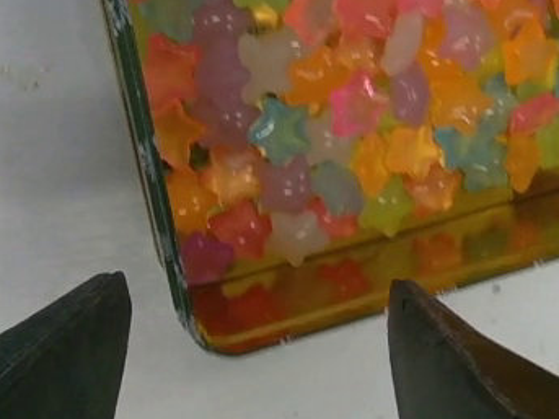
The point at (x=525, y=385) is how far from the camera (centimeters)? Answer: 8.7 centimeters
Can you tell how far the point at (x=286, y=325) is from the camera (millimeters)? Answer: 200 millimeters
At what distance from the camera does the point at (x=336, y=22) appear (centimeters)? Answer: 21.2 centimeters
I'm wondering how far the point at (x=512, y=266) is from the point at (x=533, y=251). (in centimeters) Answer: 0.8 centimeters
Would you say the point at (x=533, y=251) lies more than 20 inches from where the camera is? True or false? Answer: false
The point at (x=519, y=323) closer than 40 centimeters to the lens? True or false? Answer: true
